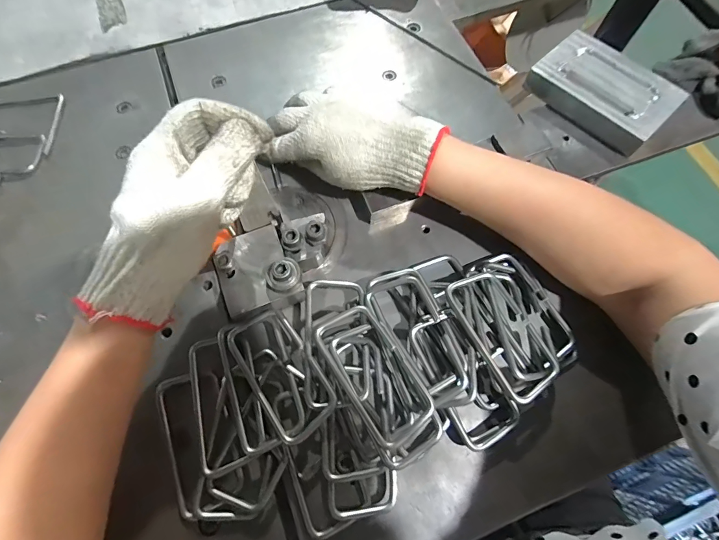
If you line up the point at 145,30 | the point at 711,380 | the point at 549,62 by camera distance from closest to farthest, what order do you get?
the point at 711,380, the point at 549,62, the point at 145,30

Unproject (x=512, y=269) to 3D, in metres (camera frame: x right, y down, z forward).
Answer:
(0.141, 0.000, 0.339)

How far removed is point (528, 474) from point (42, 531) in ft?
1.06

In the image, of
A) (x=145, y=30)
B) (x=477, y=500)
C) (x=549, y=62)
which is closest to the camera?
(x=477, y=500)

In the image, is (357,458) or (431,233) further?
(431,233)

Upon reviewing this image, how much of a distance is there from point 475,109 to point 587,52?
5.72 inches

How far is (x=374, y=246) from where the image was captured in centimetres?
36.4

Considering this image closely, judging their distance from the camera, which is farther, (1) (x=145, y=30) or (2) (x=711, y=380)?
(1) (x=145, y=30)

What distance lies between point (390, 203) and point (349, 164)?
57mm

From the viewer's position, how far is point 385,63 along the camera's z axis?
44.8cm

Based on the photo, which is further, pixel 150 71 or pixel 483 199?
pixel 150 71

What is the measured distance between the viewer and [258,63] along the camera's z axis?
445 mm

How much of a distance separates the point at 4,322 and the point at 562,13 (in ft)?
2.93

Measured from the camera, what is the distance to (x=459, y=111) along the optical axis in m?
0.42

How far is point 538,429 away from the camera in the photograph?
11.98 inches

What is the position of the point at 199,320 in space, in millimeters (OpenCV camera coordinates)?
(-140, 44, 324)

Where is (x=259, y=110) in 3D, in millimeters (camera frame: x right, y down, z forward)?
(-118, -188, 437)

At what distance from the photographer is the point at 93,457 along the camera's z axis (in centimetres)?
23.8

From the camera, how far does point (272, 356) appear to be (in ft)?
1.04

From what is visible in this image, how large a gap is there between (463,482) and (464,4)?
590 mm

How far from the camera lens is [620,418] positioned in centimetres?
30.2

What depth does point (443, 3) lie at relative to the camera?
0.52m

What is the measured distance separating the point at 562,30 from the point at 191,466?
0.84 meters
